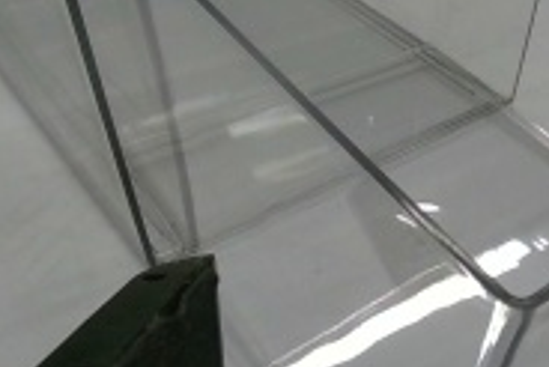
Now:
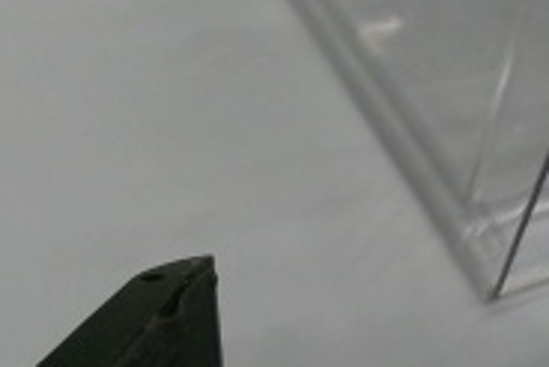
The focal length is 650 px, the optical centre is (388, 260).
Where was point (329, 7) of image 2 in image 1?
[27, 58]
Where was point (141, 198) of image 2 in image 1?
out of view
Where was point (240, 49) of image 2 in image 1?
out of view
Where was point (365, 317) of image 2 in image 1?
[41, 310]
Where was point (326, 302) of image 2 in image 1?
[5, 305]
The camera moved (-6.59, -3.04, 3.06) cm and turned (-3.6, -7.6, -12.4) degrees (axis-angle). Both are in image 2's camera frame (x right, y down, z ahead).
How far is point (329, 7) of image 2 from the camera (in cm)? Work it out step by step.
In image 1: (27, 58)
Lens distortion: small
Corrected for the turn = (27, 58) rotated by (3.6, 7.6, 12.4) degrees = (178, -36)
Disparity in x = 178 − 329 = -151 px
Pixels from centre = 178 − 388 = -210 px
Depth = (focal length × move right − pixels from centre × move ahead) / disparity = (650 × (-6.59) − (-210) × 3.06) / (-151) = (-4283.5 − (-642.6)) / (-151) = -3640.9 / (-151) = 24.1 cm
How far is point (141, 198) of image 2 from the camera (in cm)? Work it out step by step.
In image 1: out of view, so can't triangulate
Estimated depth ≈ 17.4 cm
